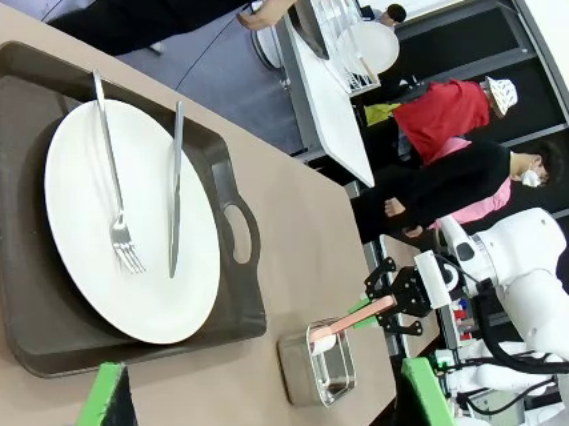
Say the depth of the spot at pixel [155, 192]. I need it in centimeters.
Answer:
51.5 cm
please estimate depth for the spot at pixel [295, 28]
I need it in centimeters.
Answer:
148.9 cm
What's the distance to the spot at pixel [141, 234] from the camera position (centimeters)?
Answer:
47.6 cm
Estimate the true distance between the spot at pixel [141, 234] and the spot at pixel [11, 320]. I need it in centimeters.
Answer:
17.9 cm
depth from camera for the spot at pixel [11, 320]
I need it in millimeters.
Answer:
319 mm
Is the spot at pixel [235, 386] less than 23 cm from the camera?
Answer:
no
